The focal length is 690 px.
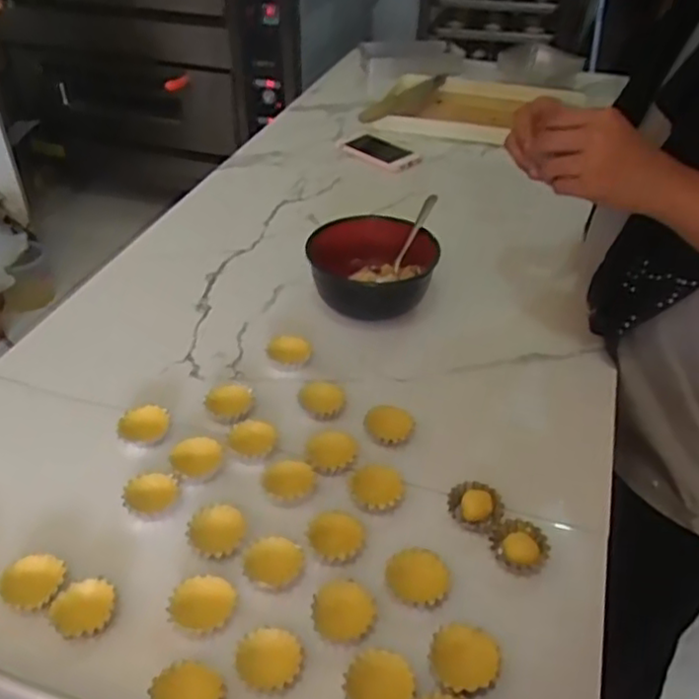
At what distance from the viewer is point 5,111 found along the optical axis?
8.202 feet

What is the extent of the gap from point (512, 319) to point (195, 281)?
373mm

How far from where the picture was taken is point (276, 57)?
218.9cm

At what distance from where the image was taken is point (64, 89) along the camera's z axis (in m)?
2.390

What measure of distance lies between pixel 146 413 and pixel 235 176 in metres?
0.508

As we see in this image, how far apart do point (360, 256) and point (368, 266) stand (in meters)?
0.014

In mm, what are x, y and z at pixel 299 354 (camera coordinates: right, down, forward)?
(-50, 5, 692)

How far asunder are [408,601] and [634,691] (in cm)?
42.1

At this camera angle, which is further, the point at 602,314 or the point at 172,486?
the point at 602,314

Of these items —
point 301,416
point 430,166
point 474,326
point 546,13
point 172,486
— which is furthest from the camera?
point 546,13

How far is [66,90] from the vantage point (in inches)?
93.73

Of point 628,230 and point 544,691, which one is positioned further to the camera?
point 628,230

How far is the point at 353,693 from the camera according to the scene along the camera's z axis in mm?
433

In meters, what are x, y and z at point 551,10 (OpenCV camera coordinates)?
(0.527, -0.886, 1.793)

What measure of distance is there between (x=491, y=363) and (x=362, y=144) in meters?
0.557

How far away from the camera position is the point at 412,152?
1.065 metres

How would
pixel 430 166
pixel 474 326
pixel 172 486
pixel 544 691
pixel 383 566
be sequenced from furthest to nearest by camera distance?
pixel 430 166 > pixel 474 326 > pixel 172 486 > pixel 383 566 > pixel 544 691

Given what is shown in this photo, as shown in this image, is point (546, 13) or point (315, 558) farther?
point (546, 13)

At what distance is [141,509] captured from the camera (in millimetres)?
545

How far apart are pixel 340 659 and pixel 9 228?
2.064 meters

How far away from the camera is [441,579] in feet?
1.595

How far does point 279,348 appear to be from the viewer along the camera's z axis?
0.692 meters

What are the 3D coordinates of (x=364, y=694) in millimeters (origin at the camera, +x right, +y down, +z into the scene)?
(10, 218, 434)
